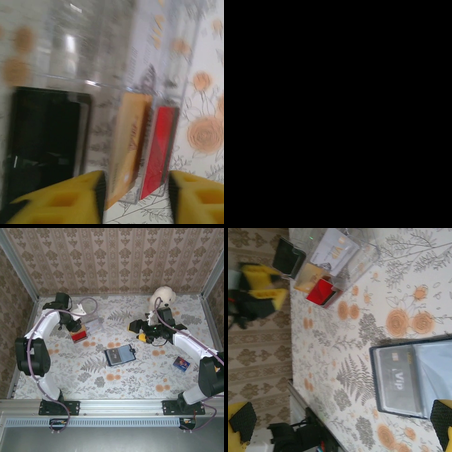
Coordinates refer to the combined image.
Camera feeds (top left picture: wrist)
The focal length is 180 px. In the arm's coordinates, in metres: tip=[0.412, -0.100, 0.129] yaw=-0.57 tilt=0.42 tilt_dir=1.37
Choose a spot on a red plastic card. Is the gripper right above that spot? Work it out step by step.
Red plastic card: at (159, 150)
Spot straight below the gripper: (148, 148)
Error right in the picture ≈ 0.009 m
Error up in the picture ≈ -0.006 m
Picture right, in the arm's axes = (cos(yaw), sin(yaw)) = (cos(-0.57), sin(-0.57)) = (0.842, -0.540)
Picture up, in the arm's axes = (-sin(yaw), cos(yaw)) = (0.540, 0.842)
Move = error right * picture right + error up * picture up = 0.009 * (0.842, -0.540) + (-0.006) * (0.540, 0.842) = (0.004, -0.010) m
New position = tip + move = (0.412, -0.100) + (0.004, -0.010) = (0.416, -0.110) m
Distance to move = sqrt(0.004^2 + (-0.010)^2) = 0.011 m
Lined up (within 0.02 m)? 0.011 < 0.02, so yes
